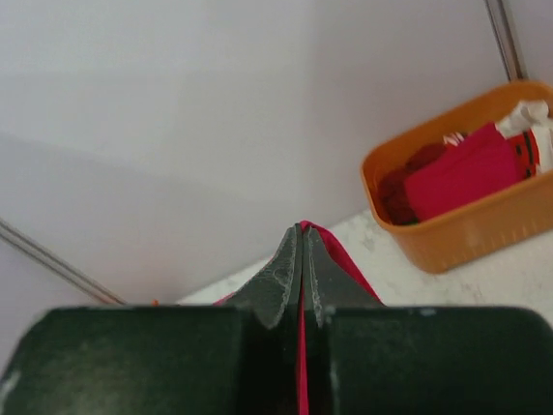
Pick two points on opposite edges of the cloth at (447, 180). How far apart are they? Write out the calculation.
True size ≈ 20.9 cm
Edges: (408, 200), (511, 148)
Apparent size = √((511 − 408)² + (200 − 148)²) = 115 px
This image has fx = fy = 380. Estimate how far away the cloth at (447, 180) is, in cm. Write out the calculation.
Depth = focal length × true size ÷ apparent size = 380 × 20.9 ÷ 115 = 69.1 cm
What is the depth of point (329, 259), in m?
0.107
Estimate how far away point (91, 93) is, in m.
0.753
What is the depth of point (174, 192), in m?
0.906
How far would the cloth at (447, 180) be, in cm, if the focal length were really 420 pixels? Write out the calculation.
Depth = focal length × true size ÷ apparent size = 420 × 20.9 ÷ 115 = 76.3 cm
